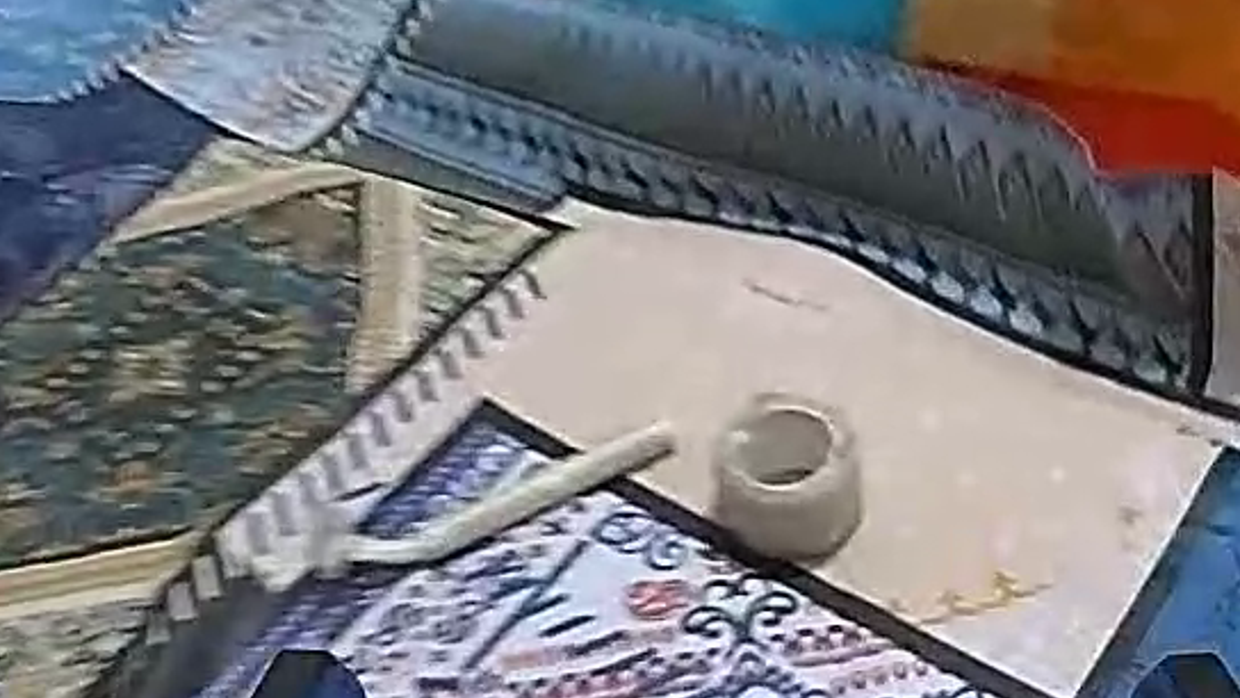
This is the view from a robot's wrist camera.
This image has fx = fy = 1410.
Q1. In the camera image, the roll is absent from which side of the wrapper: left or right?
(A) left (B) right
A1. A

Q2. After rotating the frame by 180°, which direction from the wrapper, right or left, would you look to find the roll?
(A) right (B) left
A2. B

